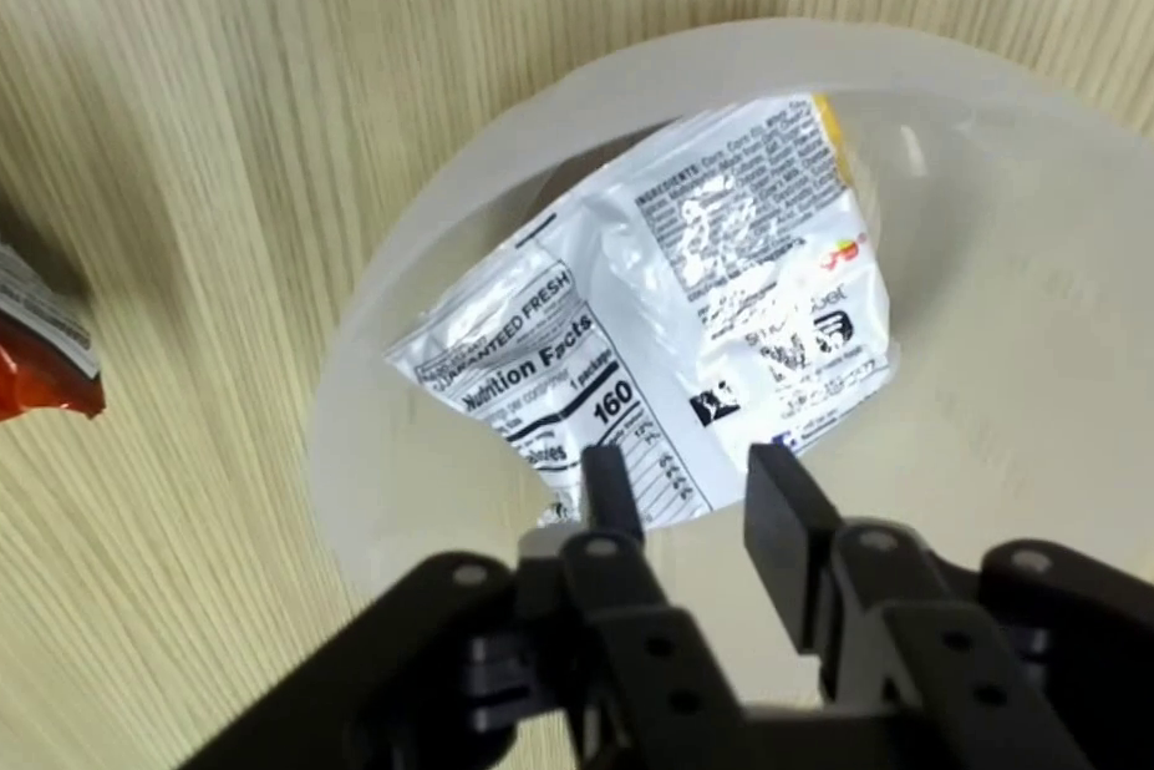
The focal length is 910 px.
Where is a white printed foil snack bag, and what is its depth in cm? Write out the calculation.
Pixel: (662, 327)
Edge pixels: (517, 450), (852, 190)
Apparent size = sqrt((852 - 517)^2 + (450 - 190)^2) = 424 px
Actual size: about 10.0 cm
Depth = focal length * actual size / apparent size = 910 * 10.0 / 424 = 21.5 cm
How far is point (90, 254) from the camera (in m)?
0.263
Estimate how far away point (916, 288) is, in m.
0.274
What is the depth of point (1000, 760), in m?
0.078
